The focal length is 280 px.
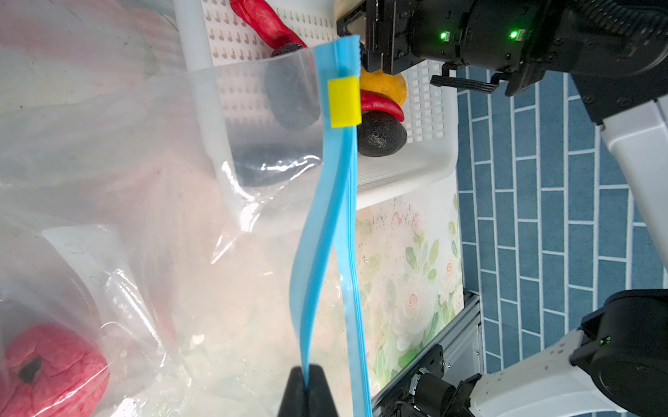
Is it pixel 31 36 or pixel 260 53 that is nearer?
pixel 31 36

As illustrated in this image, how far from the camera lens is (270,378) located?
327mm

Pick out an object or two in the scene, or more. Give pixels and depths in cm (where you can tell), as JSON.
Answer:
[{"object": "pink bumpy ball", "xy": [39, 379], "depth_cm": 16.9}, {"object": "zip-top bag", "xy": [112, 153], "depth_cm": 21.6}, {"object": "white basket", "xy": [194, 55]}, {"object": "blue zipper", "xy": [326, 226]}]

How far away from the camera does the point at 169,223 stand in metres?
0.246

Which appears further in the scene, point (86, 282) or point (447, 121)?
point (447, 121)

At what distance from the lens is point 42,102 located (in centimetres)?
18.7

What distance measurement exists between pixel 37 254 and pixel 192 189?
0.402ft

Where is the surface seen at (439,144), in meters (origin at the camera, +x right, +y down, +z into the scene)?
(0.142, -0.081, 0.400)

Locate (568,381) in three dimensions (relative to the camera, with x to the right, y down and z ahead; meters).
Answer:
(0.251, 0.174, 0.322)

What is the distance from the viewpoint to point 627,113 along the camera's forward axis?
0.205 metres

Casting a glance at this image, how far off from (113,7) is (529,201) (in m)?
0.750

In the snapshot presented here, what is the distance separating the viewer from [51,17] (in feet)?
0.626

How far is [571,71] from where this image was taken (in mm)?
207

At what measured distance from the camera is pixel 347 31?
1.066ft

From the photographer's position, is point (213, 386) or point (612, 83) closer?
point (612, 83)

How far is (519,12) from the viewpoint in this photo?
0.702 ft

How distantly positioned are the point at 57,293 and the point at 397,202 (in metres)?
0.454

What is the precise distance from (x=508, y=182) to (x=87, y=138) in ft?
2.431
